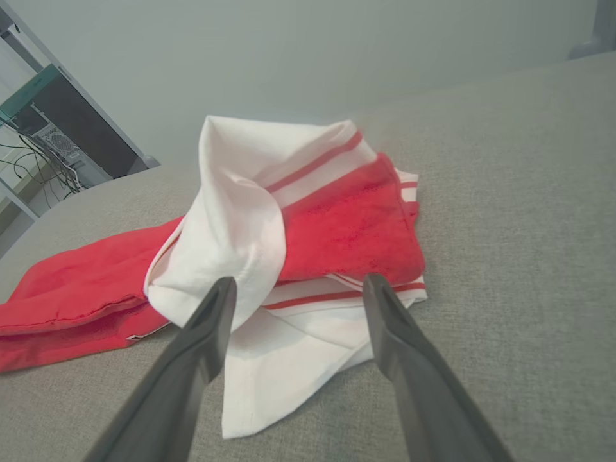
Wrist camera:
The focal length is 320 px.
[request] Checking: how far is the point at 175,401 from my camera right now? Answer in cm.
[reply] 6.3 cm
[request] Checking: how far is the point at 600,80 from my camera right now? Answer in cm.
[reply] 21.0 cm
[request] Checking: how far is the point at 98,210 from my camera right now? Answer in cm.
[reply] 42.1 cm
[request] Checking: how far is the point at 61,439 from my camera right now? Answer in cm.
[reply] 19.2 cm
